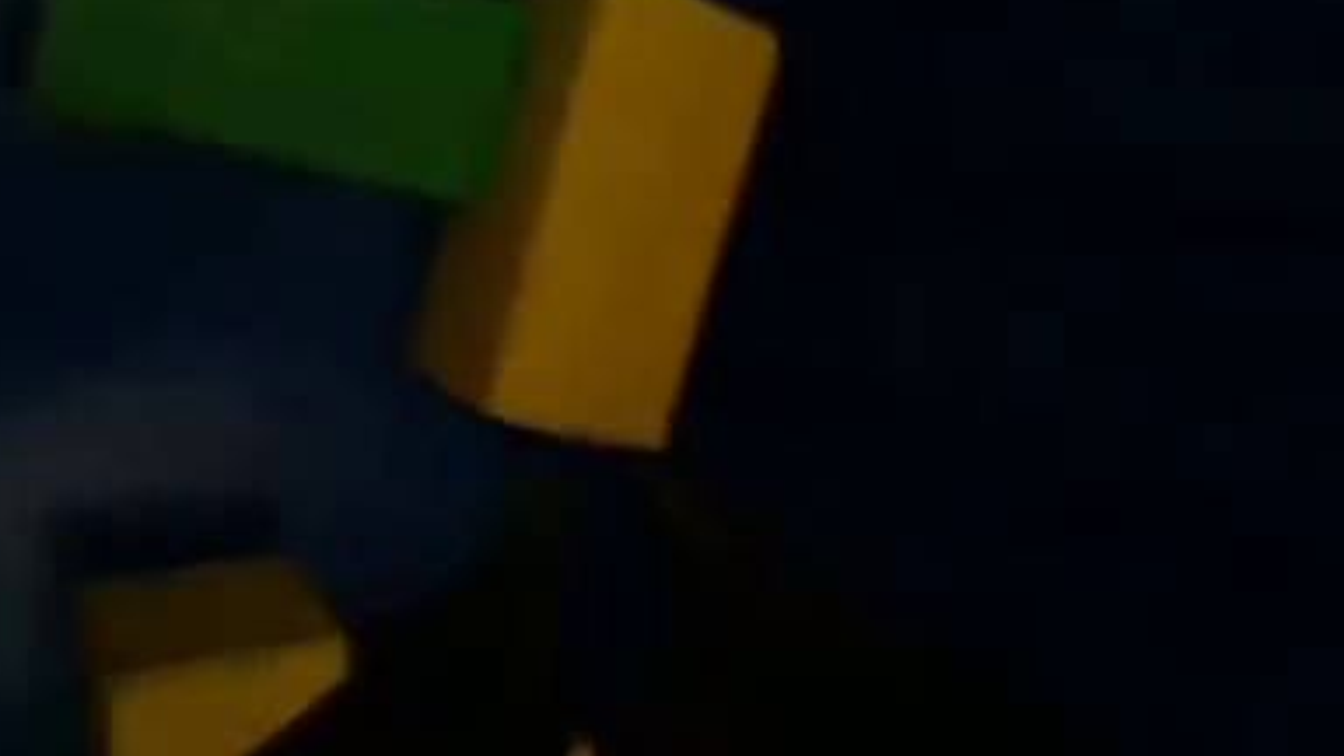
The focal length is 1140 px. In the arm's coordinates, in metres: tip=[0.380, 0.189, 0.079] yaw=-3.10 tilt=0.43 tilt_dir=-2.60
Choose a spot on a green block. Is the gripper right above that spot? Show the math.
Green block: pixel (250, 40)
Where the gripper would land: (430, 414)
Offset right in the image ~ -0.027 m
Offset up in the image ~ 0.049 m
Image right, in the arm's axes = (cos(yaw), sin(yaw)) = (cos(-3.10), sin(-3.10)) = (-0.999, -0.042)
Image up, in the arm's axes = (-sin(yaw), cos(yaw)) = (0.042, -0.999)
Move = offset right * image right + offset up * image up = -0.027 * (-0.999, -0.042) + 0.049 * (0.042, -0.999) = (0.029, -0.048) m
New position = tip + move = (0.380, 0.189) + (0.029, -0.048) = (0.409, 0.141) m
Length of the move = sqrt(0.029**2 + (-0.048)**2) = 0.056 m
Lined up (within 0.02 m)? 0.056 >= 0.02, so no
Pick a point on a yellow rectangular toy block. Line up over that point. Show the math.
Yellow rectangular toy block: pixel (579, 257)
Where the gripper would land: (430, 414)
Offset right in the image ~ 0.013 m
Offset up in the image ~ 0.023 m
Image right, in the arm's axes = (cos(yaw), sin(yaw)) = (cos(-3.10), sin(-3.10)) = (-0.999, -0.042)
Image up, in the arm's axes = (-sin(yaw), cos(yaw)) = (0.042, -0.999)
Move = offset right * image right + offset up * image up = 0.013 * (-0.999, -0.042) + 0.023 * (0.042, -0.999) = (-0.012, -0.024) m
New position = tip + move = (0.380, 0.189) + (-0.012, -0.024) = (0.368, 0.165) m
Length of the move = sqrt((-0.012)**2 + (-0.024)**2) = 0.027 m
Lined up to begin with (within 0.02 m)? 0.027 >= 0.02, so no
